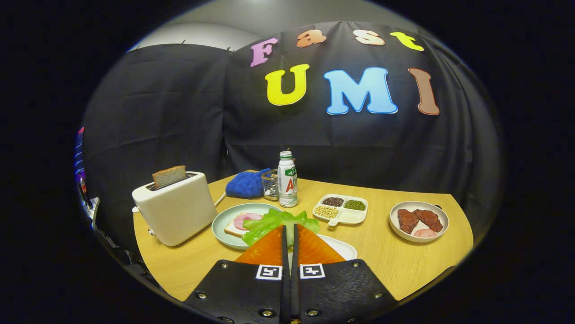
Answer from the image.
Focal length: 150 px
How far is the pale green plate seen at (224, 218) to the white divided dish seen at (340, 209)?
As the crow flies, the pale green plate seen at (224, 218) to the white divided dish seen at (340, 209) is 34.3 cm.
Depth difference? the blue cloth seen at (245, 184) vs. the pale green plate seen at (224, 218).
Measured from the camera, the blue cloth seen at (245, 184) sits behind the pale green plate seen at (224, 218) by 19.3 cm.
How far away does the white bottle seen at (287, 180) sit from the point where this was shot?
Looking through the camera, the white bottle seen at (287, 180) is about 45.3 cm away.
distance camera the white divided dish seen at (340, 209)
The white divided dish seen at (340, 209) appears at a camera distance of 40.7 cm.
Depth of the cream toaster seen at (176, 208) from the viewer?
Relative to the camera, the cream toaster seen at (176, 208) sits at a depth of 25.3 cm.
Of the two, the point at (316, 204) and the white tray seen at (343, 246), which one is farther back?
Between the white tray seen at (343, 246) and the point at (316, 204), the one that lies farther from the camera is the point at (316, 204).
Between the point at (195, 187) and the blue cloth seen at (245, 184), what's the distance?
In the real scene, the point at (195, 187) and the blue cloth seen at (245, 184) are separated by 25.6 cm, point to point.
